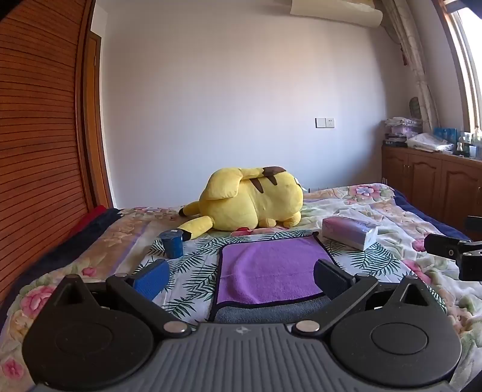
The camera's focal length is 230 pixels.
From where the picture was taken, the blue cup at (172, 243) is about 57 cm away.
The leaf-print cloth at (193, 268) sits 53 cm from the camera.
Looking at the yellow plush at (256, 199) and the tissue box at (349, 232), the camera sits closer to the tissue box.
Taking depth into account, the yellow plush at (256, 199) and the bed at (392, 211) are 60 cm apart.
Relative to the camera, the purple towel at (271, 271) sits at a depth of 49 cm.
